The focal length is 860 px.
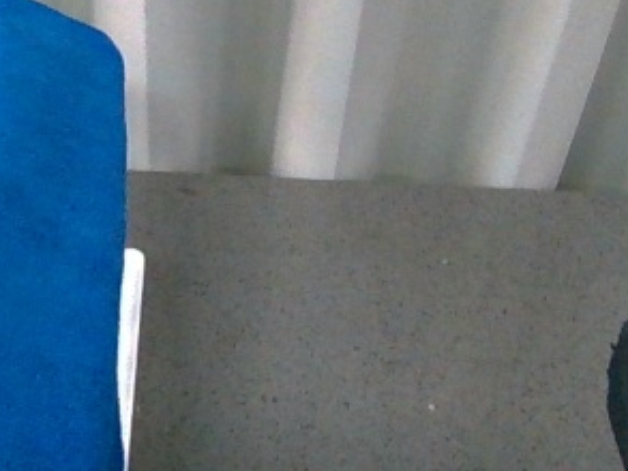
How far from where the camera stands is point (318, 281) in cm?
58.5

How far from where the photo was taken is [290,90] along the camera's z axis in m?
0.651

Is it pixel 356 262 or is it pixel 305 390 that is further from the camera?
pixel 356 262

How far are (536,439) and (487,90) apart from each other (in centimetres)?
29.4

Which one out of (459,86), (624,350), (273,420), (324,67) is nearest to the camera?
(624,350)

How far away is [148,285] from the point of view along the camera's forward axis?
55.5 centimetres

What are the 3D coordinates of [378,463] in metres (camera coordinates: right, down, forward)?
(0.031, 0.117, 0.460)

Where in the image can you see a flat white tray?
(129, 313)

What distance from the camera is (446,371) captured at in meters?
0.527

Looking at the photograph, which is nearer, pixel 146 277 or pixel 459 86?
pixel 146 277

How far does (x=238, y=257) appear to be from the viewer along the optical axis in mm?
594

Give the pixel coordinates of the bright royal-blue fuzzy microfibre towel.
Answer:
(13, 335)

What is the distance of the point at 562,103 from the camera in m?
0.668

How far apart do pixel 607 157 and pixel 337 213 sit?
243mm

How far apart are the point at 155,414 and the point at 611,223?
403mm

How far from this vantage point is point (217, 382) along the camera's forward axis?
1.613ft

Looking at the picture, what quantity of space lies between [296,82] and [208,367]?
245 mm

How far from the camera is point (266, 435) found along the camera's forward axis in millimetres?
464

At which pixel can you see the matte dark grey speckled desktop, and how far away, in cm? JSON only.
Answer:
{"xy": [453, 399], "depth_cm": 50.9}

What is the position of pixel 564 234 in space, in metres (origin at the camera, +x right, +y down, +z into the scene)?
(0.183, -0.002, 0.674)
